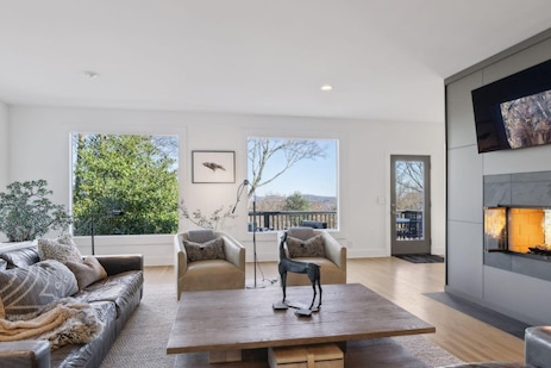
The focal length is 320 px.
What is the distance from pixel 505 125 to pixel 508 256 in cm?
131

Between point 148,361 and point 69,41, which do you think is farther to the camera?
point 69,41

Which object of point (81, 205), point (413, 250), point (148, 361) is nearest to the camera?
point (148, 361)

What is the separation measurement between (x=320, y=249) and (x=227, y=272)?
127 centimetres

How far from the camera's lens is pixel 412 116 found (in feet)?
19.3

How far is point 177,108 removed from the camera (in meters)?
5.17

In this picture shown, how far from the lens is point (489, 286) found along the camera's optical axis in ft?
11.3

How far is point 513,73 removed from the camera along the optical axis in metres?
3.22

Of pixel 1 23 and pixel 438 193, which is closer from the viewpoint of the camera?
pixel 1 23

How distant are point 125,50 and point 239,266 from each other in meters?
2.43

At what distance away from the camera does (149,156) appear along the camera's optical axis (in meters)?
5.39

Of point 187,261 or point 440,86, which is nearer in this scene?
point 187,261

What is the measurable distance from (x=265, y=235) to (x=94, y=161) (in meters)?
3.14

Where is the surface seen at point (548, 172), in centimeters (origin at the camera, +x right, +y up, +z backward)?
(242, 10, -296)

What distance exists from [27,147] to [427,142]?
22.9 ft

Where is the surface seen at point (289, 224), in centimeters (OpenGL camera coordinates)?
(27, -81, -630)

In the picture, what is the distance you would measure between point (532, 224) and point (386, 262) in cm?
265

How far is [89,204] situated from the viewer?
16.9ft

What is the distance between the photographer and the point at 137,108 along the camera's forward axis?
16.9 feet

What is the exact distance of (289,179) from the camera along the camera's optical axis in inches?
247

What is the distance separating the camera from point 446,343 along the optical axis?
259 centimetres

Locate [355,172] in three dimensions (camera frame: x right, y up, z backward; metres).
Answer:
(1.48, 0.21, -6.08)

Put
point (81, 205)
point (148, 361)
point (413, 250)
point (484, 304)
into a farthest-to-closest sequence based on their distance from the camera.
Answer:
point (413, 250)
point (81, 205)
point (484, 304)
point (148, 361)
